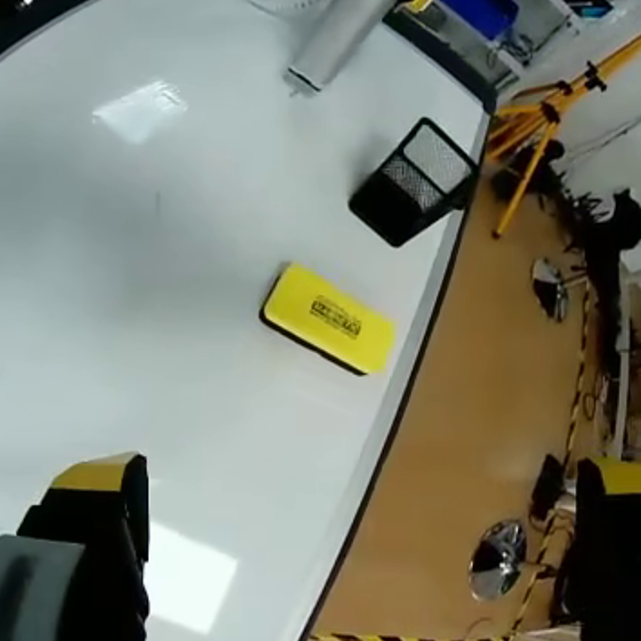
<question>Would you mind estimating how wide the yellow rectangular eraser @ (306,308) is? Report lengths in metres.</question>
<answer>Maybe 0.051 m.</answer>
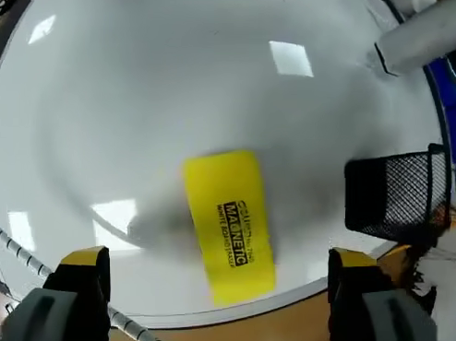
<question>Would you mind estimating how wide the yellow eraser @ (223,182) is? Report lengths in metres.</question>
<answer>Maybe 0.048 m.</answer>
